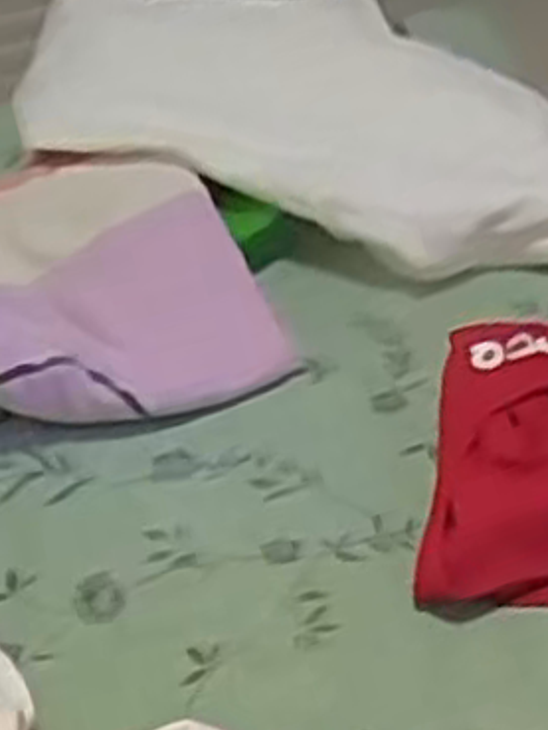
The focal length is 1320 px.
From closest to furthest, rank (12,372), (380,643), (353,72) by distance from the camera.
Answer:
(380,643) → (12,372) → (353,72)

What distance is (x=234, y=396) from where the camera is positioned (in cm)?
93.8

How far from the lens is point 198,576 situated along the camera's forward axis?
828 mm

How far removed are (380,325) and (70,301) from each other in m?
0.229

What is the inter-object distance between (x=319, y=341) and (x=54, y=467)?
0.702ft

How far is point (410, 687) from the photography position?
74.7 cm

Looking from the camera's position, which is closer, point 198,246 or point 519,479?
point 519,479

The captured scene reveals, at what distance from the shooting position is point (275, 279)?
1.014 metres

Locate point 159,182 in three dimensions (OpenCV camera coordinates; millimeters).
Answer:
(-89, -139, 1051)

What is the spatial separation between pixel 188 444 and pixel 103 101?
36.0cm

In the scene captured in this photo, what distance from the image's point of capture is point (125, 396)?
2.967 feet

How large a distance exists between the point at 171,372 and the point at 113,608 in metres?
0.183

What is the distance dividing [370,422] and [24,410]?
0.784 feet

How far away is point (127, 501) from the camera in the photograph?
2.882 ft

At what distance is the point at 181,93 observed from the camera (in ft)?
3.649

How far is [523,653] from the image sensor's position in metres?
0.761

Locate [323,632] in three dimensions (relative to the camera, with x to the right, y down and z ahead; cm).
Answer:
(3.0, 16.0, 78.3)

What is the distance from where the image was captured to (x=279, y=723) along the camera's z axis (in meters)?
0.734

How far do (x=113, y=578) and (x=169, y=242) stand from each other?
0.266 meters

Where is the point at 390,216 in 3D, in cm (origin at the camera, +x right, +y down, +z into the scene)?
(8.3, -10.4, 97.3)

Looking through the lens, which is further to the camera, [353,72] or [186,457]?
[353,72]

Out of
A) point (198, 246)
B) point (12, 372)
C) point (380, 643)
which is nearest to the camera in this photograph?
point (380, 643)
